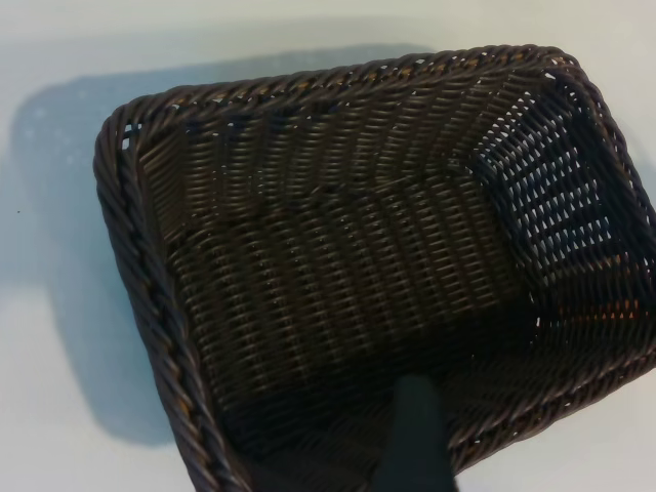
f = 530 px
camera to point x=443, y=179 distance pls 21.5 cm.
camera to point x=352, y=327 distance pls 19.0 cm.
camera to point x=347, y=186 distance pls 19.1 cm.
